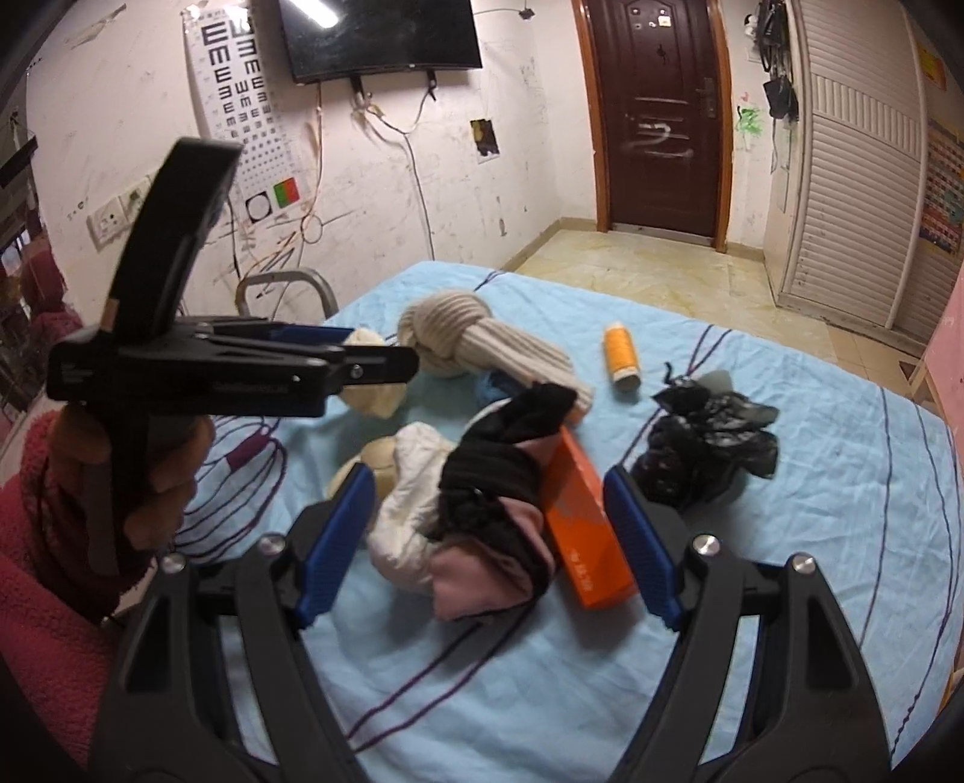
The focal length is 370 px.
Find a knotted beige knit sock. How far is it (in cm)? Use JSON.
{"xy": [453, 332], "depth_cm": 21.5}
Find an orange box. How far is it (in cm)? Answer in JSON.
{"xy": [587, 545], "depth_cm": 12.6}
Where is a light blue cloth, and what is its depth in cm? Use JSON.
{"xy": [523, 697], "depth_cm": 10.2}
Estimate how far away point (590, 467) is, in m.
0.155
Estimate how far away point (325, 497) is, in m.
0.186
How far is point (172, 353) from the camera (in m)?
0.086
